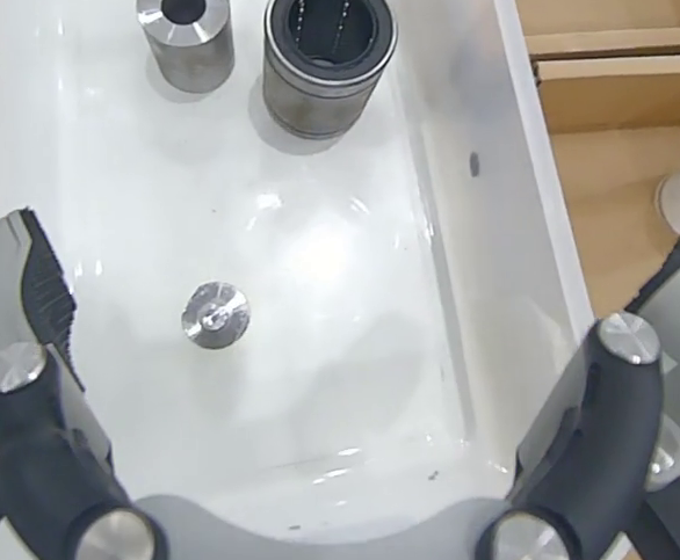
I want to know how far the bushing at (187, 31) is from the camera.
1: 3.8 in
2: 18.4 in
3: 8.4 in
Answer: 3
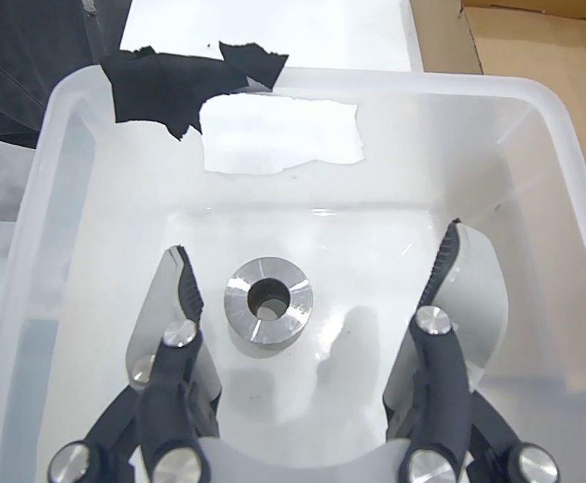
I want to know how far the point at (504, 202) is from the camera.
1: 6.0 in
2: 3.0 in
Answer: 1
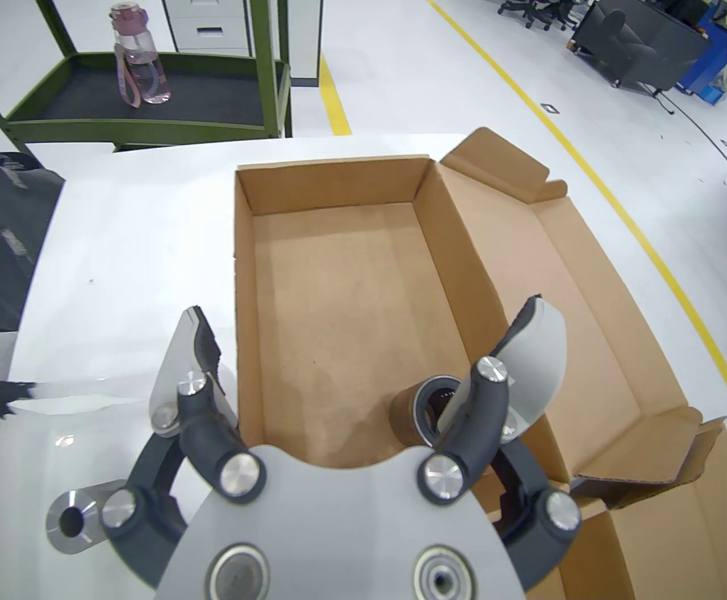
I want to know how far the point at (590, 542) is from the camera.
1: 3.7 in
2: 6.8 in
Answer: 2
